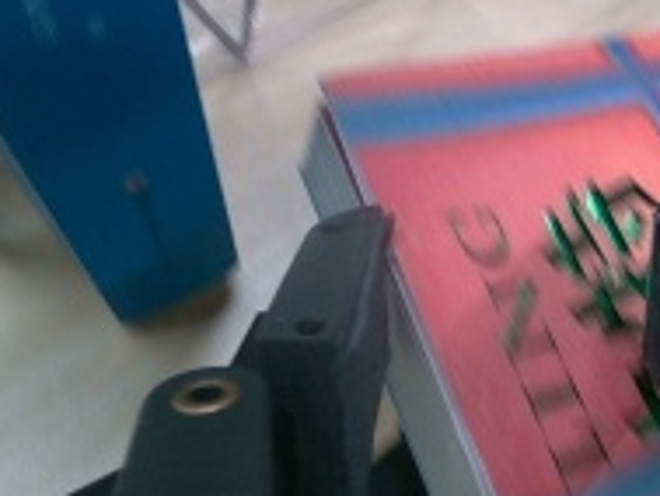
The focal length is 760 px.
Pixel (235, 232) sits 188 millimetres from the camera.
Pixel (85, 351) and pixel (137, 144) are 63 millimetres apart.
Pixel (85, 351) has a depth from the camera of 170 millimetres.
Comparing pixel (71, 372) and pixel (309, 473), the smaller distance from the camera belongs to pixel (309, 473).
